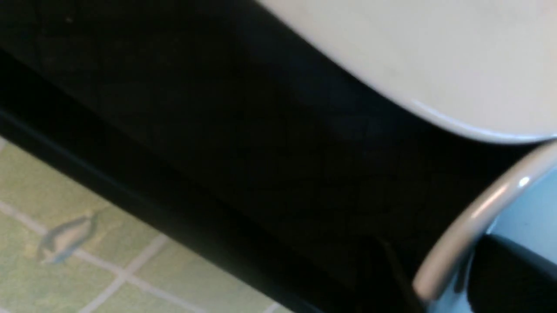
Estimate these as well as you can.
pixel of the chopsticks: chopsticks not found
black tray in frame: yes
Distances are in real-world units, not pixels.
pixel (398, 129) → pixel (136, 30) length: 7.1 cm
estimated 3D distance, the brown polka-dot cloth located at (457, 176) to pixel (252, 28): not in the image
